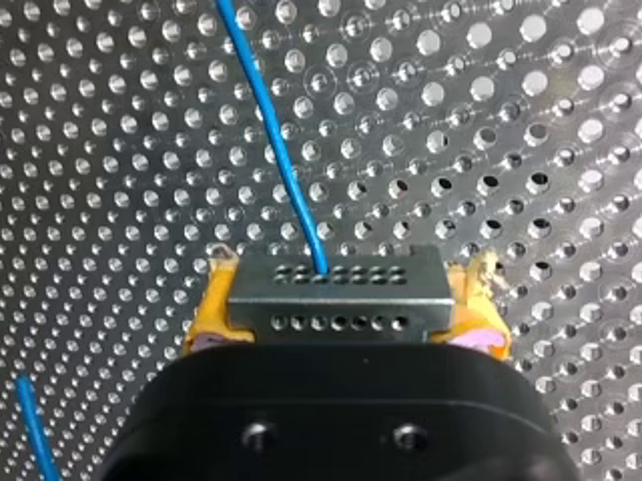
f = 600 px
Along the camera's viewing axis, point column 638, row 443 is 27.8 cm out.
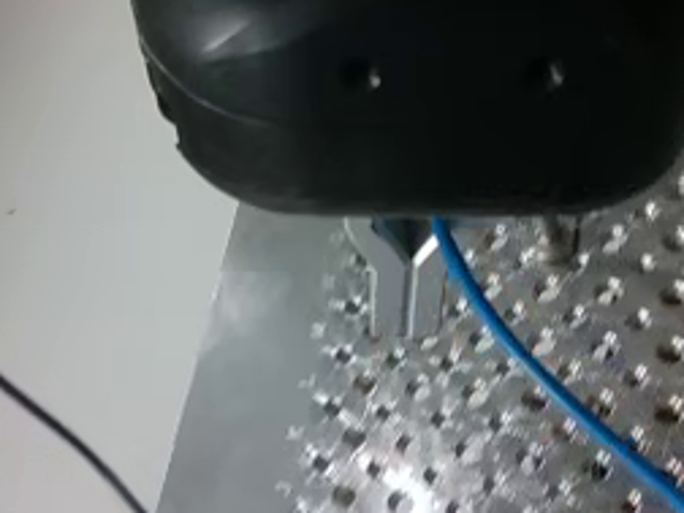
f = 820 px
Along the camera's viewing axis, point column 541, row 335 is 28.1 cm out.
